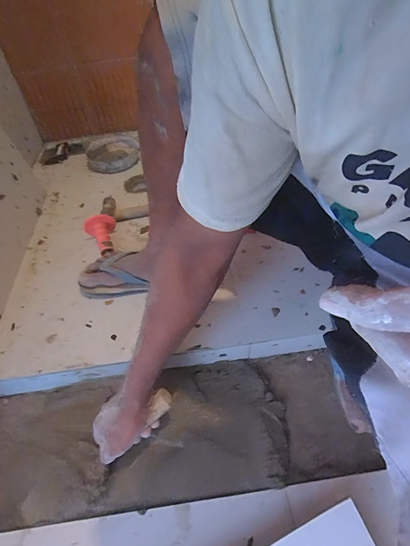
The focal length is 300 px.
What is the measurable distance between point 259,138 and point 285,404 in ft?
1.678

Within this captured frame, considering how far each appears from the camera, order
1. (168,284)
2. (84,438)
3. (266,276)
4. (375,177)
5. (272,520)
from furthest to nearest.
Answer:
(266,276), (84,438), (272,520), (168,284), (375,177)

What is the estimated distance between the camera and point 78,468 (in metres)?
0.508

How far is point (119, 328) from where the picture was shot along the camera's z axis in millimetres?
608

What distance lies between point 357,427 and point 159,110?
1.967 feet

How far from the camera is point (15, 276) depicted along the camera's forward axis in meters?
0.710

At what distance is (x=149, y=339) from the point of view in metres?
0.404

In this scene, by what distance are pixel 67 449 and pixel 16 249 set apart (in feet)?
1.609

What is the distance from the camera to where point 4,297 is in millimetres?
657

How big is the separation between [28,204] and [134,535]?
800 mm

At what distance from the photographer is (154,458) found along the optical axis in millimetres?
525

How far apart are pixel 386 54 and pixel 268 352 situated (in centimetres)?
55.1

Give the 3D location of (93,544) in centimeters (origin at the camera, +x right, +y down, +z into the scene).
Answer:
(-16.1, 38.4, 45.5)

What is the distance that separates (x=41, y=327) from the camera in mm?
614

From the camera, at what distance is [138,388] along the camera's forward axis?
42.1 centimetres

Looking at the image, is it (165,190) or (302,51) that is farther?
(165,190)

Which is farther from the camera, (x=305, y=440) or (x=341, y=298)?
(x=305, y=440)

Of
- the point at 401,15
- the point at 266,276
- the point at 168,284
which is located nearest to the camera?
the point at 401,15

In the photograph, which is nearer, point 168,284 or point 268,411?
point 168,284

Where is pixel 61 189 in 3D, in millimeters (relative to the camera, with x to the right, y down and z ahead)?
(-485, -285, 959)

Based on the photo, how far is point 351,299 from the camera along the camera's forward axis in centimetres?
13.2

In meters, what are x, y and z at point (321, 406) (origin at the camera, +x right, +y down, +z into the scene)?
(0.210, 0.239, 0.581)

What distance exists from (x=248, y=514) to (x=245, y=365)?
0.225 metres
